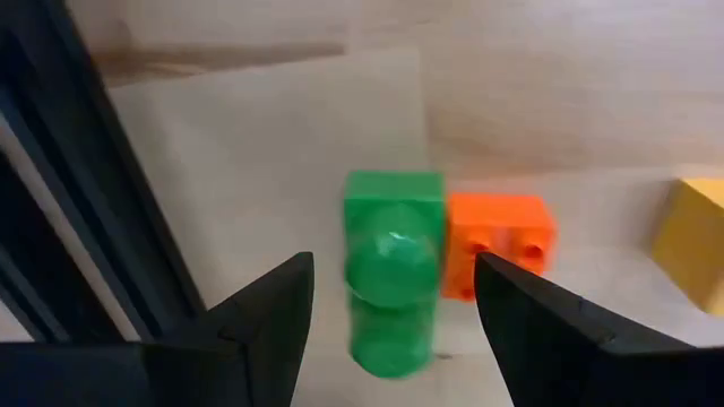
Q1. Between the green block near 391,271 and the yellow block near 692,240, which sits farther from the robot's fingertips?
A1. yellow block

Q2. Is the orange block near 498,243 outside the sphere of radius 0.6 in centered on the gripper fingertips? Answer yes or no.
A2. yes

